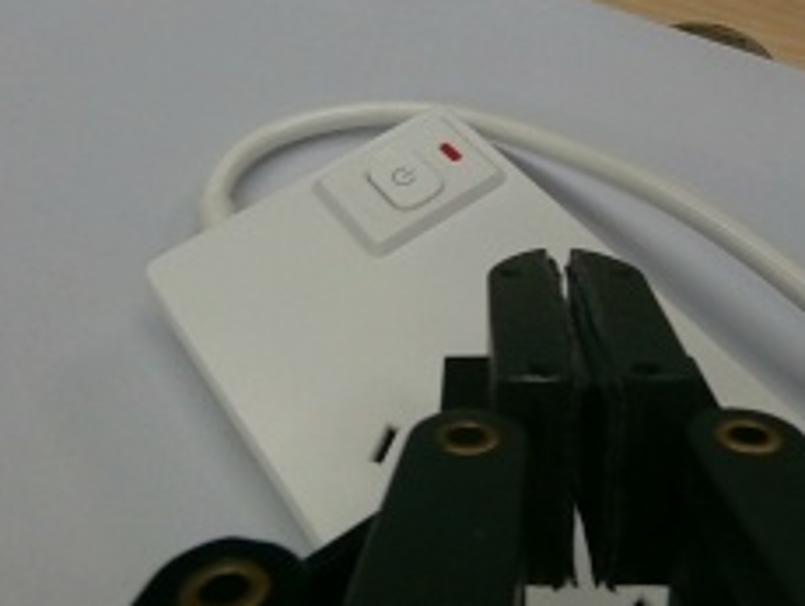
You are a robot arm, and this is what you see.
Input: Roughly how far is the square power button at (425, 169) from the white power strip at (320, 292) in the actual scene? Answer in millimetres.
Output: 40 mm
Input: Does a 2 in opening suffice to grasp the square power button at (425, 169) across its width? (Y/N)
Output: Y
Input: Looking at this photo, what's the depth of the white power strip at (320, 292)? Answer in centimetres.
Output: 16.5 cm
